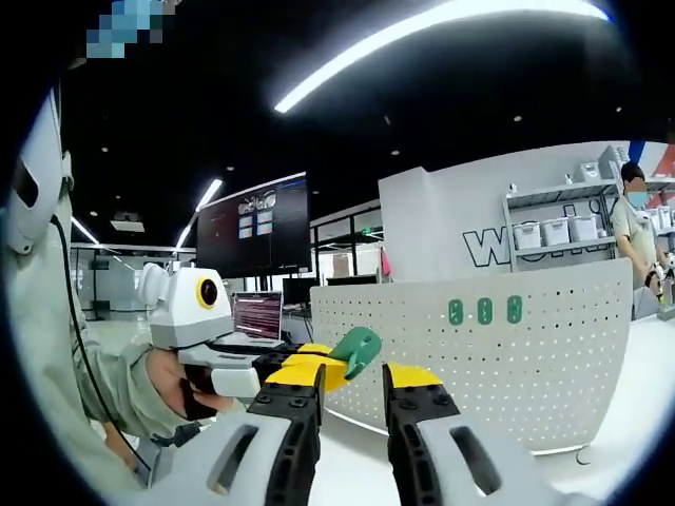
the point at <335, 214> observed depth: 464.0 cm
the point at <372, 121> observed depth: 209.9 cm
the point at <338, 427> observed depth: 44.9 cm
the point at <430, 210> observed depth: 271.1 cm
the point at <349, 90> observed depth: 163.2 cm
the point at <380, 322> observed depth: 43.5 cm
